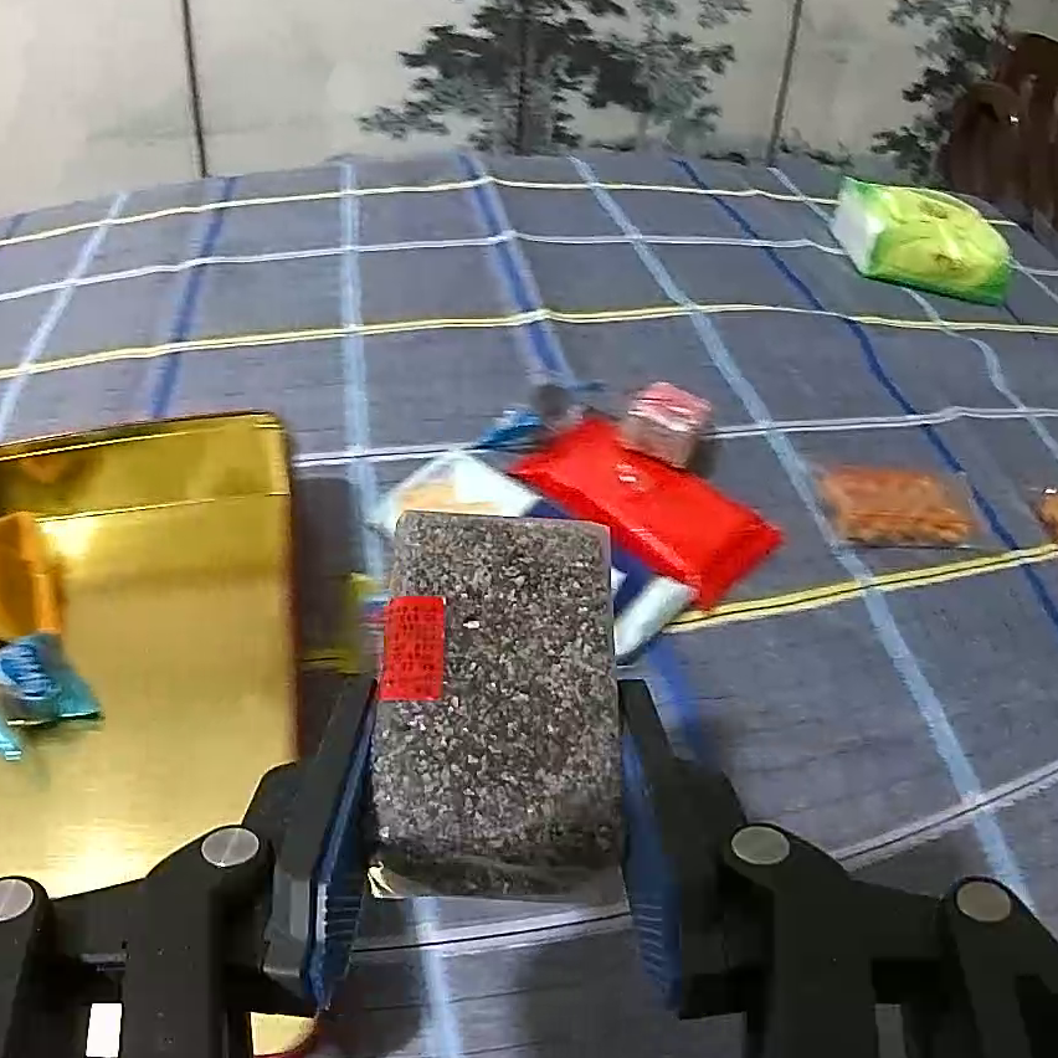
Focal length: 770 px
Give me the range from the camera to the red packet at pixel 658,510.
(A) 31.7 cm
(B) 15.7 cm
A
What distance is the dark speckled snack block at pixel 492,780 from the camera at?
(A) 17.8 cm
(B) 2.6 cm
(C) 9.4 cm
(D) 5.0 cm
C
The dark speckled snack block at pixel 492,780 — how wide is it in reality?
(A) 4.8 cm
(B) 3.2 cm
B
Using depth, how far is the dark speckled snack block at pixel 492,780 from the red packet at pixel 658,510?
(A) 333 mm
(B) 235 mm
B
